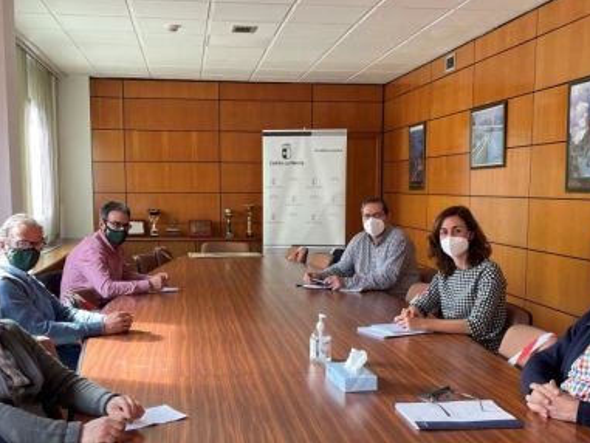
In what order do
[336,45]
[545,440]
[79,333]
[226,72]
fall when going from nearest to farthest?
[545,440], [79,333], [336,45], [226,72]

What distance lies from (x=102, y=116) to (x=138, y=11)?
3.43 meters

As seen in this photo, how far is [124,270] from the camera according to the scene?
166 inches

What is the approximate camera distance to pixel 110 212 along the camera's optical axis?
4.00 m

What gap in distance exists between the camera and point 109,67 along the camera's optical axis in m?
7.24

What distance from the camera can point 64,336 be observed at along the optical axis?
2.73 meters

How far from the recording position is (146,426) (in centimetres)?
169

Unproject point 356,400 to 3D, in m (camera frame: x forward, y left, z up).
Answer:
(1.91, -0.20, -0.59)

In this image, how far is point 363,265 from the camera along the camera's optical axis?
4.40 m

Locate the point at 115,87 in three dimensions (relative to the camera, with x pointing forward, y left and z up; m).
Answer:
(7.96, 2.49, 1.85)

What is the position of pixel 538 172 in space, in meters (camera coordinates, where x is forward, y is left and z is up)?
(4.93, -2.03, 0.41)

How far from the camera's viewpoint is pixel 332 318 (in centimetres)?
309

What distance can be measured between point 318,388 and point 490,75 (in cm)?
451

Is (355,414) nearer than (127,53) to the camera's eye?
Yes

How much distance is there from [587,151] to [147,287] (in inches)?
129

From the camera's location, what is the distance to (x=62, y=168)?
788 centimetres

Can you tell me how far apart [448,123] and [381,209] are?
2.76 metres

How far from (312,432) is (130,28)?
4677 mm

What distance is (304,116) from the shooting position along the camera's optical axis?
333 inches

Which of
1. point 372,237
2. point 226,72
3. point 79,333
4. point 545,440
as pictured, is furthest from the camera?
point 226,72

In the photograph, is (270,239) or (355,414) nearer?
(355,414)

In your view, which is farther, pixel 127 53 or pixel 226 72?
pixel 226 72

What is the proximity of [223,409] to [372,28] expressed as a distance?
4.39 metres
